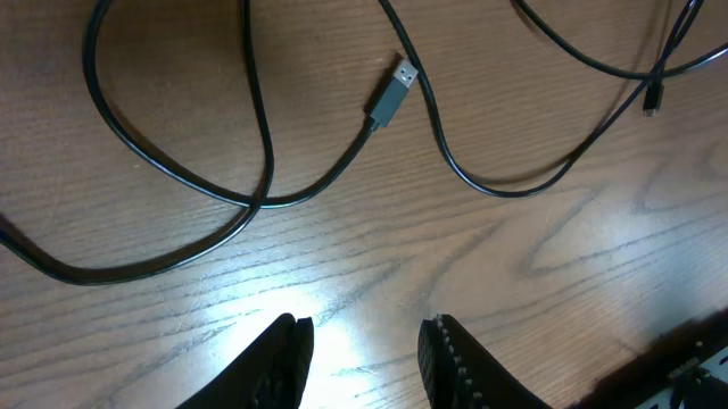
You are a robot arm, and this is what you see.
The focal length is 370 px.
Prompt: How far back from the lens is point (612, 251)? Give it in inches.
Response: 12.9 inches

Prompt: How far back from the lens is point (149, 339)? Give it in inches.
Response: 7.7 inches

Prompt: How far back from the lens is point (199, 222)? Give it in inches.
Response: 7.7 inches

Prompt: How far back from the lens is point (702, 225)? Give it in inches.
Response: 14.8 inches

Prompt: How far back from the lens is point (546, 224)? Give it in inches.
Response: 11.5 inches

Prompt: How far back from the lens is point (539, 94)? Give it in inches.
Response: 10.6 inches

